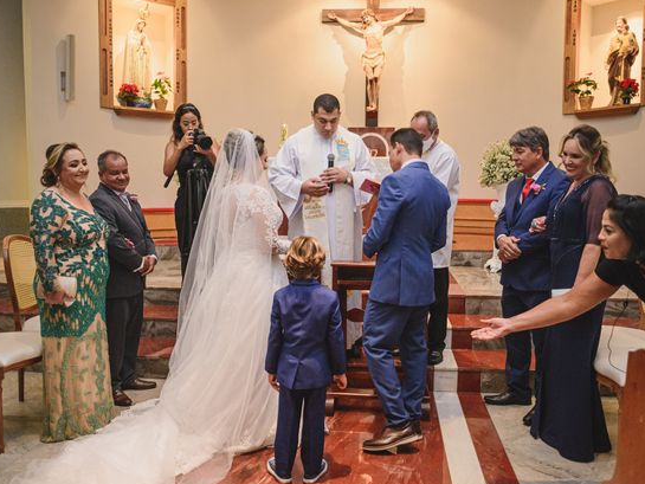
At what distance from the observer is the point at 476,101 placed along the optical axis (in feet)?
26.9

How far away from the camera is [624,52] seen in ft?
23.8

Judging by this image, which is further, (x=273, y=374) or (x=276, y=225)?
(x=276, y=225)

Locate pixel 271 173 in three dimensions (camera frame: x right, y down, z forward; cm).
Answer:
(-34, -46, 448)

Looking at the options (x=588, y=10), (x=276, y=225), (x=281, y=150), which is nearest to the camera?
(x=276, y=225)

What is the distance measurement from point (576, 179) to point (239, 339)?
189 centimetres

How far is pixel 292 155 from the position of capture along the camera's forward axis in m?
4.50

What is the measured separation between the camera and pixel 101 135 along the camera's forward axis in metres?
7.54

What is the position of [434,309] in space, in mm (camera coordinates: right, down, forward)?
(752, 451, 4471)

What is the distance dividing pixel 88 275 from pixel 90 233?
22cm

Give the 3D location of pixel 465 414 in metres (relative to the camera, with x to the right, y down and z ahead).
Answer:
(0.86, 1.03, 4.00)

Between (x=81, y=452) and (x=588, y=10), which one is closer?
(x=81, y=452)

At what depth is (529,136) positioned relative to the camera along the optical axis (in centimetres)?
371

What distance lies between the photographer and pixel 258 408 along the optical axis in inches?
137

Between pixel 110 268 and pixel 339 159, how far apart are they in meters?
1.62

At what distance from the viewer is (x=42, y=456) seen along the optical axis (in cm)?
337

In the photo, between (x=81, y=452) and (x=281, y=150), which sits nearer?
(x=81, y=452)

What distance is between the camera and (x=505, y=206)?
4.03m

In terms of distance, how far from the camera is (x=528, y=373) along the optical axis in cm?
414

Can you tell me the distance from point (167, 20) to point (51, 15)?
137 centimetres

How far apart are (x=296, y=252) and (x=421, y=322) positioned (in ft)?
3.04

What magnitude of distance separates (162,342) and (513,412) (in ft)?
8.57

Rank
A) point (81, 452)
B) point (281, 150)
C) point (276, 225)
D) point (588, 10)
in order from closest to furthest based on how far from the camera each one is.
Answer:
point (81, 452), point (276, 225), point (281, 150), point (588, 10)
